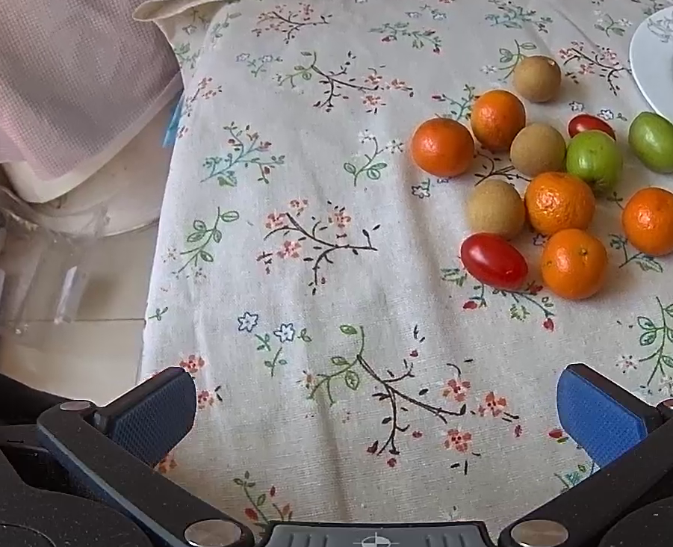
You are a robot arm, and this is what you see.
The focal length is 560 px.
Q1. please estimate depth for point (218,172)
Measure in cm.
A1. 30.2 cm

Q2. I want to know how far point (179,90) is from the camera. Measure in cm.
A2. 60.5 cm

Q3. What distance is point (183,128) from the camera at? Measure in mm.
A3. 334 mm

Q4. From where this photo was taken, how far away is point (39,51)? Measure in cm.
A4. 49.2 cm

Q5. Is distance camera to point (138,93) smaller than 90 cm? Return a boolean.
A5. true

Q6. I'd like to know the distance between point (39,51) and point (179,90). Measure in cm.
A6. 17.4 cm

